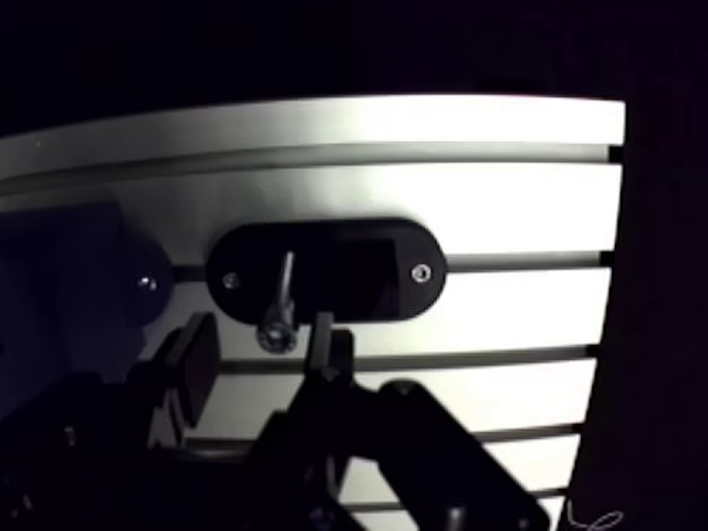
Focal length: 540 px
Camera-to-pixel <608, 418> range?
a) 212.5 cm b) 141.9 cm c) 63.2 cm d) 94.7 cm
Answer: b
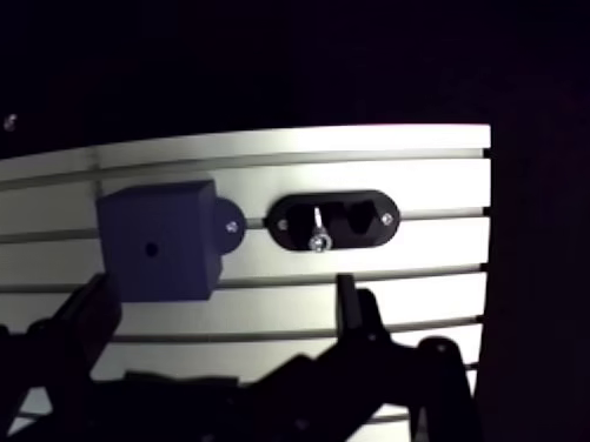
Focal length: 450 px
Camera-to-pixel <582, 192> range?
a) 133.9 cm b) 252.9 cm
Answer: a
